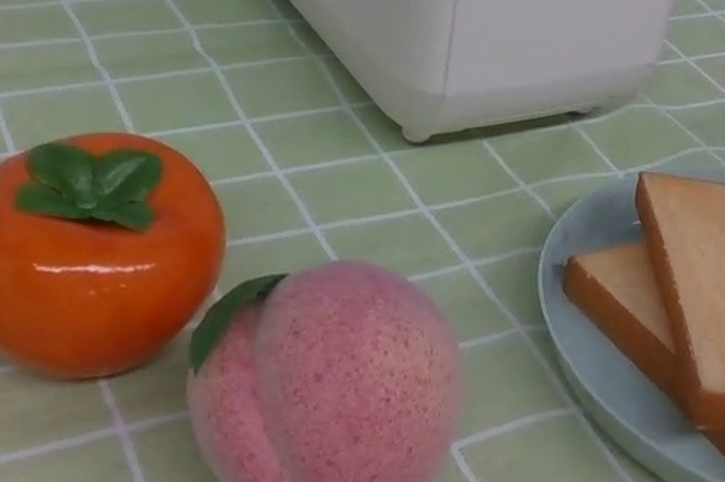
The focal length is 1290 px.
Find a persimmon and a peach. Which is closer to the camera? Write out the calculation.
Persimmon: pixel (84, 250), depth: about 37.6 cm
Peach: pixel (327, 405), depth: about 33.7 cm
Comparison: 33.7 < 37.6
Closer to the camera: peach
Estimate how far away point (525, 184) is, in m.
0.535
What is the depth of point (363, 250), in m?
0.481
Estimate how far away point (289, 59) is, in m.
0.594
